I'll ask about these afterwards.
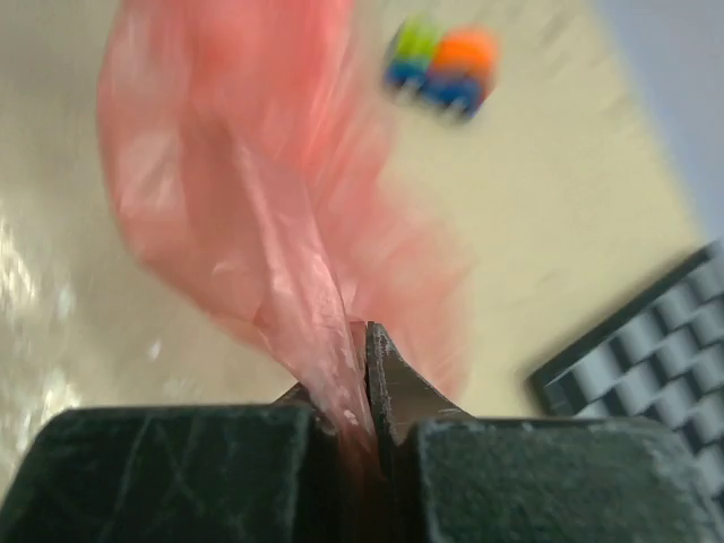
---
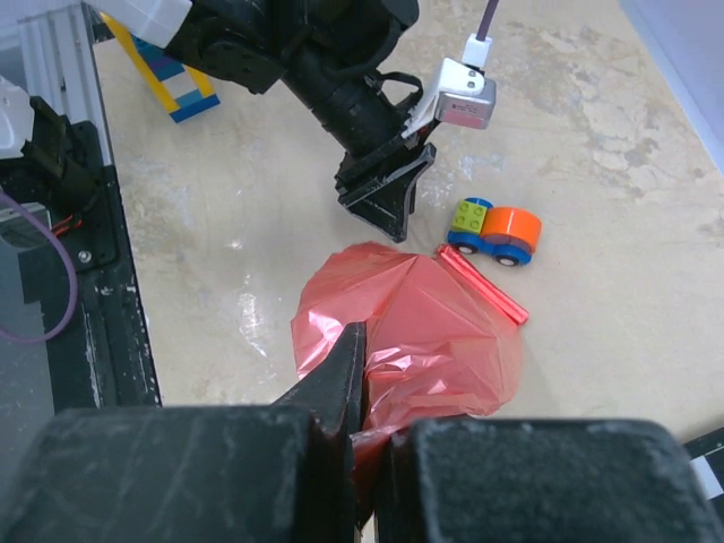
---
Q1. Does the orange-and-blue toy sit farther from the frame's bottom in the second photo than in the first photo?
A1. no

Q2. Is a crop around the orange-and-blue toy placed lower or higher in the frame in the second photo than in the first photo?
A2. lower

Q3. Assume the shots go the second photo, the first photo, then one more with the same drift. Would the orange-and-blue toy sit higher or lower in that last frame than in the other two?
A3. higher

